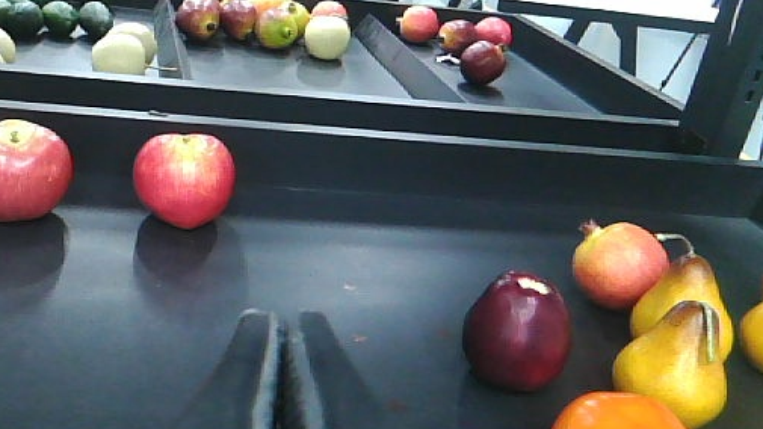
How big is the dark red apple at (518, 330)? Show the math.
Real span ≈ 8.4 cm
Opposite edges: (500, 385), (536, 276)
Apparent span = √((536 - 500)² + (385 - 276)²) = 115 px
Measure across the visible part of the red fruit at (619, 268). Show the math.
Real span ≈ 7.7 cm
Opposite edges: (618, 309), (622, 223)
Apparent span = √((622 - 618)² + (309 - 223)²) = 86 px
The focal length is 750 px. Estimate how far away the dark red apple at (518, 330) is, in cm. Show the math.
Distance = focal length · real span / apparent span = 750 · 8.4 / 115 = 54.8 cm
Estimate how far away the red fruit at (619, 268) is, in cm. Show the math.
Distance = focal length · real span / apparent span = 750 · 7.7 / 86 = 67.2 cm
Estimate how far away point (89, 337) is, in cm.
56.3
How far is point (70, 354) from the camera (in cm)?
54.4
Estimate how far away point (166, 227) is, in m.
0.735
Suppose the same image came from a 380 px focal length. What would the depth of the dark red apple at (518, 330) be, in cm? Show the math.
Distance = focal length · real span / apparent span = 380 · 8.4 / 115 = 27.8 cm
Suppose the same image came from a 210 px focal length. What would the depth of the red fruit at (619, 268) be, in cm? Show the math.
Distance = focal length · real span / apparent span = 210 · 7.7 / 86 = 18.8 cm
